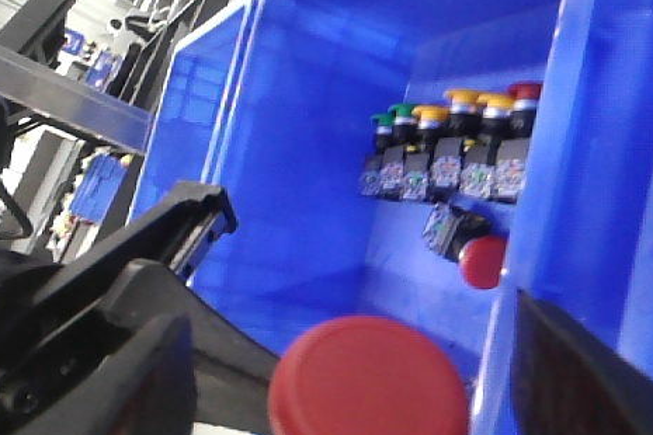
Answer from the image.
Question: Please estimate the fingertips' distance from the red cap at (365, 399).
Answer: Looks like 0.013 m.

